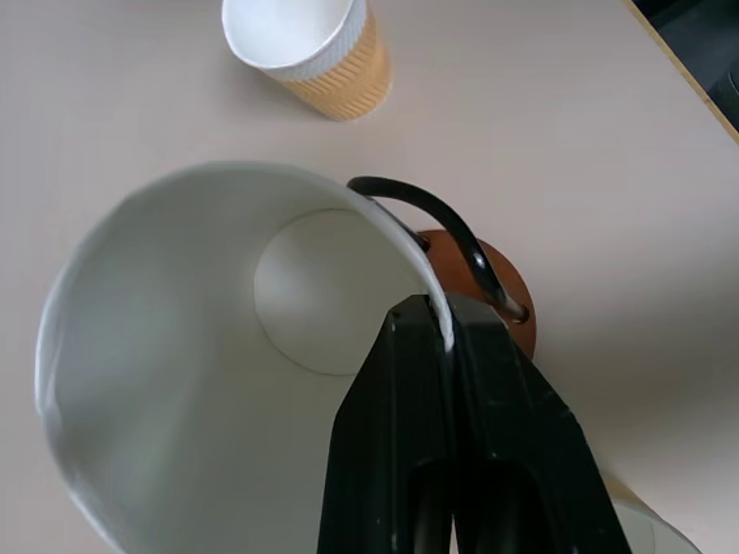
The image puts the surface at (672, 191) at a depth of 24.9 cm.
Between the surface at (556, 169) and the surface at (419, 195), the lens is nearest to the surface at (419, 195).
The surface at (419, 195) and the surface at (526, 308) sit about 12.5 cm from each other.
